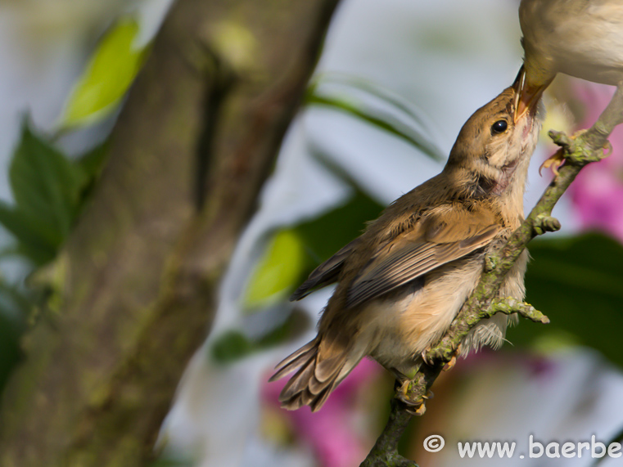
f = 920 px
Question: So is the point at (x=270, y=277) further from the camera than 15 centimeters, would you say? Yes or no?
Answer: yes

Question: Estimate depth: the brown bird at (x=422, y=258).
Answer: The brown bird at (x=422, y=258) appears at a camera distance of 23.6 centimeters.

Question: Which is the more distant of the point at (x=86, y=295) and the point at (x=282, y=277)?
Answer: Checking the point at (x=86, y=295) against the point at (x=282, y=277), the farther from the camera turns out to be the point at (x=282, y=277).

